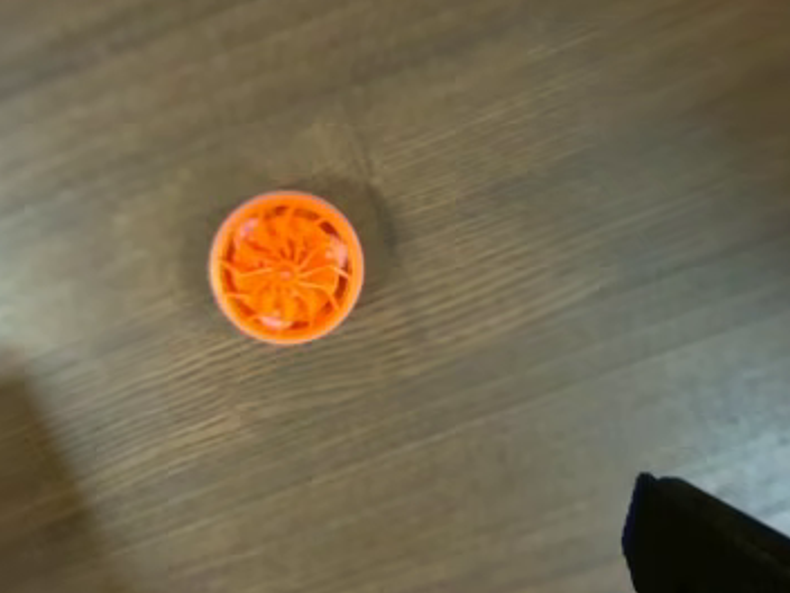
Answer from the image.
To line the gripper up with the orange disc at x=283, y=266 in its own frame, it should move 0.008 m left and 0.041 m down.
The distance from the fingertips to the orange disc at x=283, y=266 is 0.156 m.
